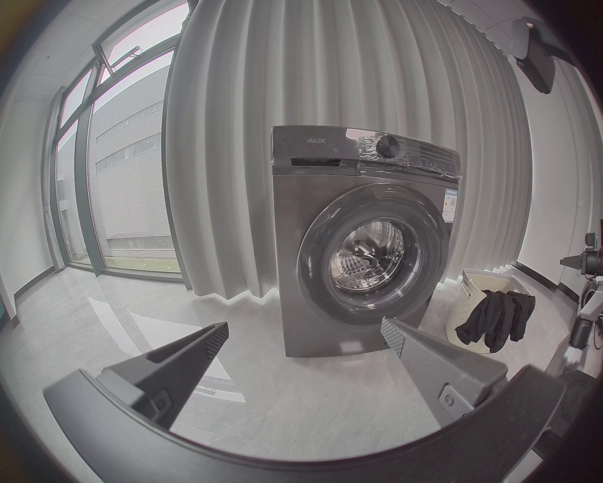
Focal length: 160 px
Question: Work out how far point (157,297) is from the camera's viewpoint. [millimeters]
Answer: That's 950 mm.

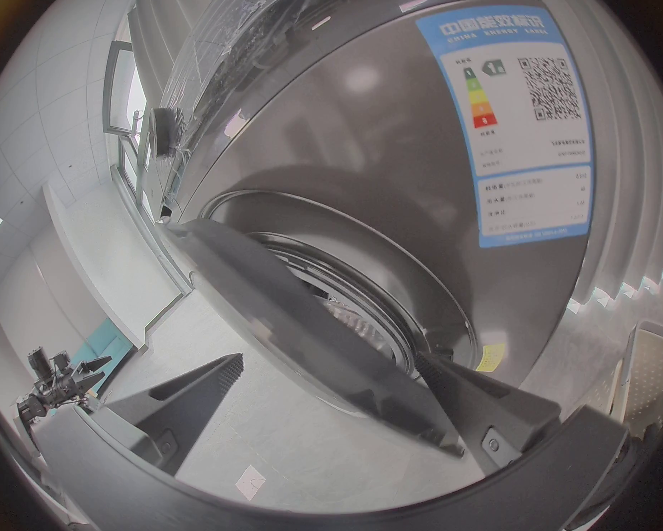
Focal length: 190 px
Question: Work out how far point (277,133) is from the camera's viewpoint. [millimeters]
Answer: That's 91 mm.

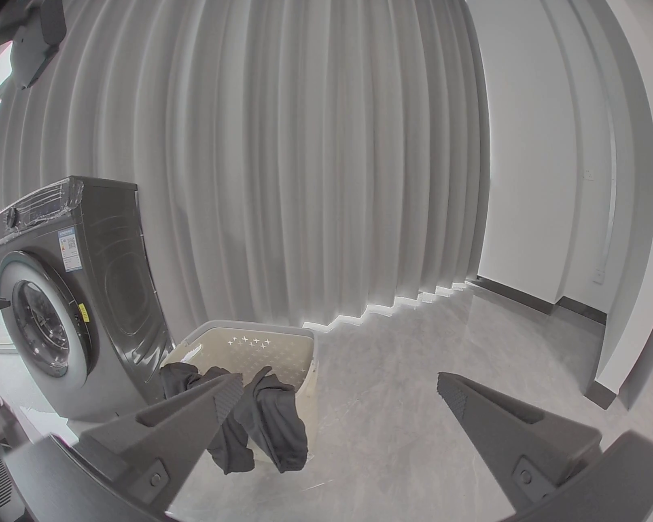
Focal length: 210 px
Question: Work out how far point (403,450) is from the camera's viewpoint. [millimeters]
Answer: That's 473 mm.

